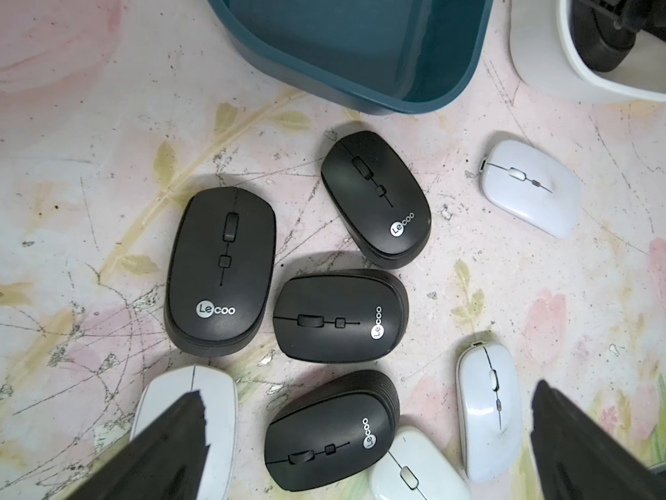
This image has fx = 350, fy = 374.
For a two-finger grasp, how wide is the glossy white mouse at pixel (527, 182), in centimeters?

5.6

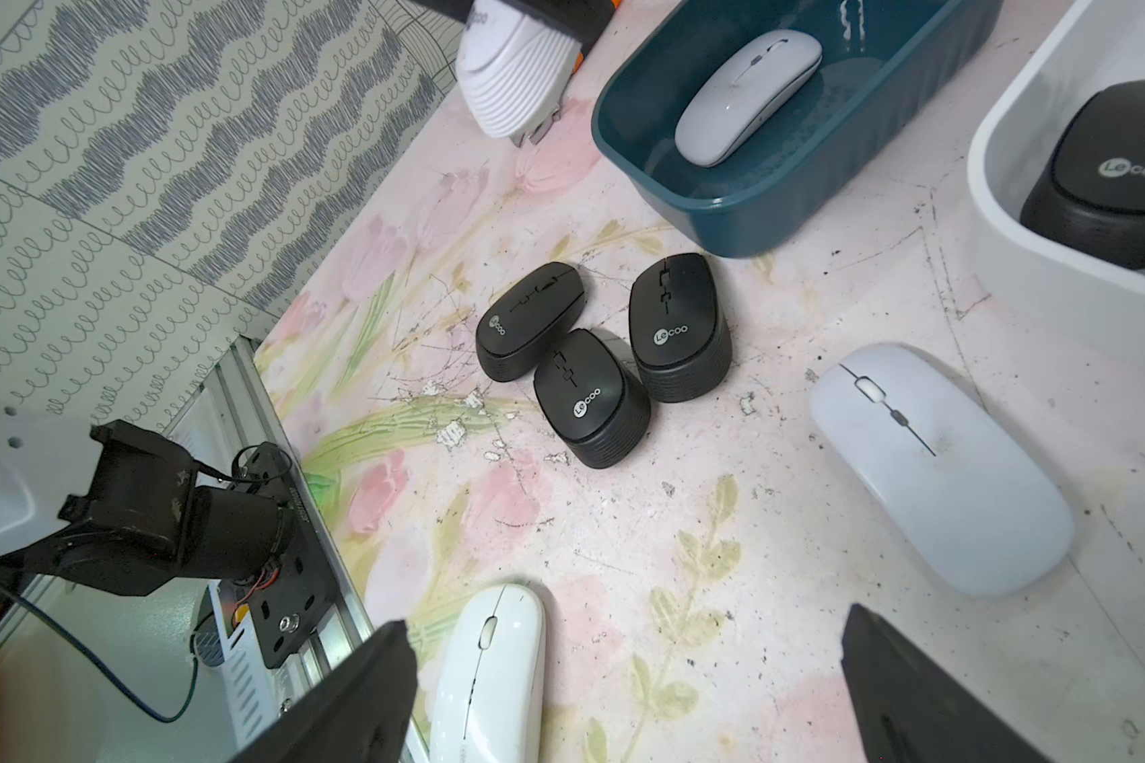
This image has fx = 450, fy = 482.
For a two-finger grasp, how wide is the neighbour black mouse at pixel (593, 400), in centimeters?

5.5

